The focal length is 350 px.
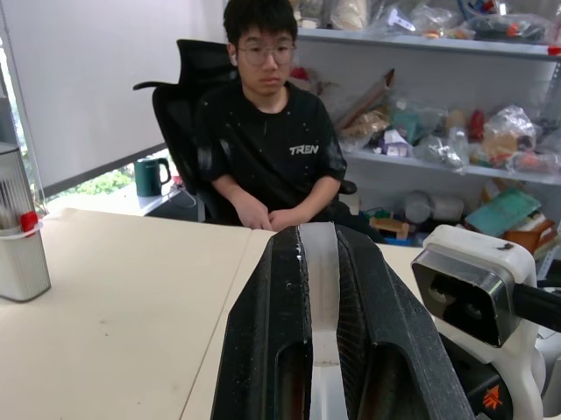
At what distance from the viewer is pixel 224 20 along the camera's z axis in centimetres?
85.0

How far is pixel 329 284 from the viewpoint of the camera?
85 millimetres

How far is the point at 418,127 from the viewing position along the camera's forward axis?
1.449 meters

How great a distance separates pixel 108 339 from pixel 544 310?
0.384 m

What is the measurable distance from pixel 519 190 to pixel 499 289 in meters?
1.586

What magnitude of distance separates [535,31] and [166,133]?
124.9 centimetres

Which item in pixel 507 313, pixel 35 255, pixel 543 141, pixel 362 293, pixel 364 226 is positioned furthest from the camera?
pixel 543 141

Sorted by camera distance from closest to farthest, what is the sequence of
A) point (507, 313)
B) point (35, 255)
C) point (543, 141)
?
point (507, 313) → point (35, 255) → point (543, 141)

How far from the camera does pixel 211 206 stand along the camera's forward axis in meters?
0.989

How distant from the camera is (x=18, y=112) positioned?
0.732 meters

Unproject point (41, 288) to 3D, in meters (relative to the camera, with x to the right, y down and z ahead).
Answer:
(-0.287, 0.089, 0.413)

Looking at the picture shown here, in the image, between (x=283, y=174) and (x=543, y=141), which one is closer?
(x=283, y=174)

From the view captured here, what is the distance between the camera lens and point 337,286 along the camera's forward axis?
8.5 cm

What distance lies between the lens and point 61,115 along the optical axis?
829 mm

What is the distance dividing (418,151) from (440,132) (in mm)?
141

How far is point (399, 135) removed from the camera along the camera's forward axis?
143.0 centimetres

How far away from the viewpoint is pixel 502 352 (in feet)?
0.529

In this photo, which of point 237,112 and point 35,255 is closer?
point 35,255

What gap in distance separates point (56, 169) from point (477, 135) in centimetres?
148.4

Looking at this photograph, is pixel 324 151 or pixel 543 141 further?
pixel 543 141

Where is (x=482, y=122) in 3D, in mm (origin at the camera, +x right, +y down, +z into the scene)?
(836, -384, 1415)

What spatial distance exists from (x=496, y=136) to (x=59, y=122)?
4.759ft

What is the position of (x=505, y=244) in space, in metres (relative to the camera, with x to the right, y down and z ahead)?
(0.096, 0.013, 0.146)
